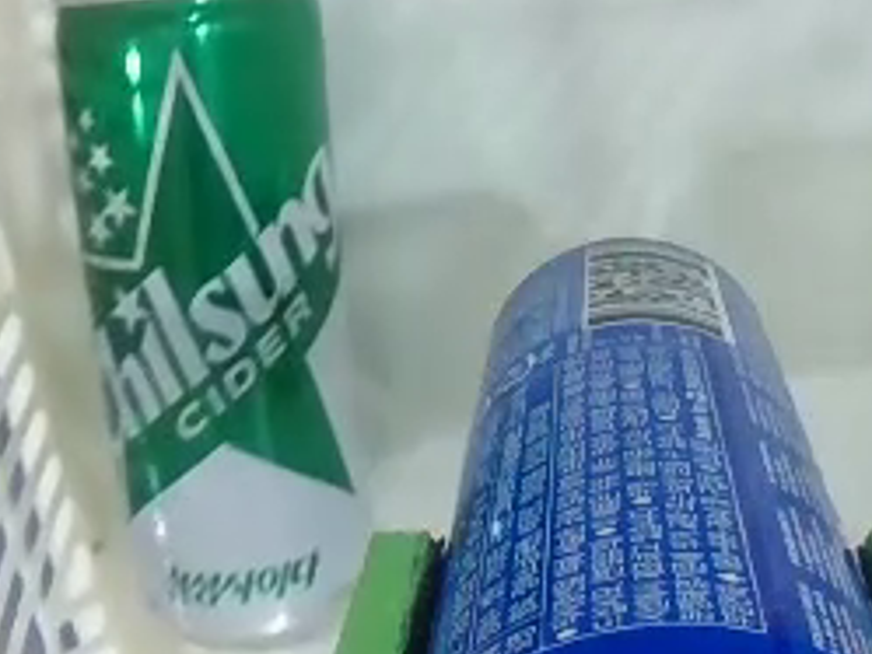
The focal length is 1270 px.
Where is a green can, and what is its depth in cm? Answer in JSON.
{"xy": [211, 295], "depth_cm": 22.5}
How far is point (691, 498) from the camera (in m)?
0.128
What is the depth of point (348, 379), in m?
0.254
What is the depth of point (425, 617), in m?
0.131
